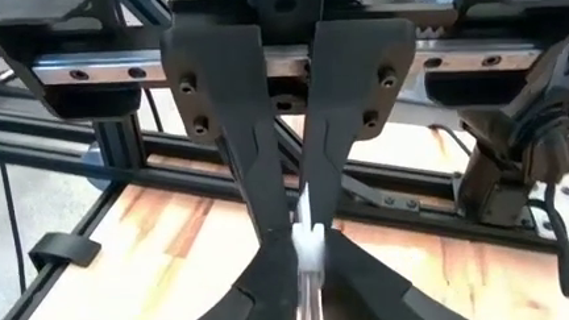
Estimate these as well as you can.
> Is the camera closer to pixel (x=389, y=156) than to pixel (x=489, y=271)?
1) No 2) Yes
1
> Which is nearest the camera out of pixel (x=339, y=250) and pixel (x=469, y=239)?
1) pixel (x=339, y=250) 2) pixel (x=469, y=239)
1
> what depth is pixel (x=432, y=179) at
1) 43.1 centimeters 2) 23.0 centimeters
1
> Estimate depth: pixel (x=443, y=165).
1) 26.3 centimeters 2) 47.9 centimeters 3) 87.3 centimeters 4) 159.0 centimeters
2
> I want to know how far pixel (x=480, y=270) is from the camera.
1) 36.6 centimeters 2) 11.0 centimeters 3) 20.1 centimeters
1
> What's the as-the-crow-flies distance from pixel (x=480, y=270) to pixel (x=432, y=179)?
1) 10.1 centimeters 2) 5.9 centimeters
1
> Please estimate how far pixel (x=489, y=271) lies from pixel (x=469, y=239).
1) 3.6 centimeters 2) 2.1 centimeters
1
